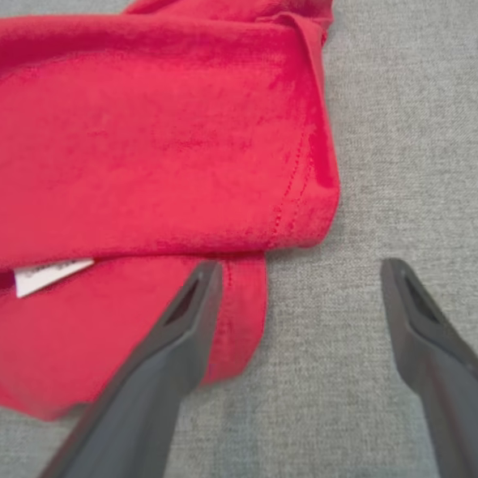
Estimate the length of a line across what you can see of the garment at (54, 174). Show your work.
Physical size ≈ 13.1 cm
Edges: (54, 15), (54, 418)
Size in pixels = 418 - 15 = 403 px
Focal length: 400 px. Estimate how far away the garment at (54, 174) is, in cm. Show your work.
Distance from the camera = focal length * physical size / size in pixels = 400 * 13.1 / 403 = 13.0 cm
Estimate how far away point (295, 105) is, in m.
0.142
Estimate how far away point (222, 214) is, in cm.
12.5
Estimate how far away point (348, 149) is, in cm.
15.9
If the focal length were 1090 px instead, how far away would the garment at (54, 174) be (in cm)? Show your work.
Distance from the camera = focal length * physical size / size in pixels = 1090 * 13.1 / 403 = 35.4 cm
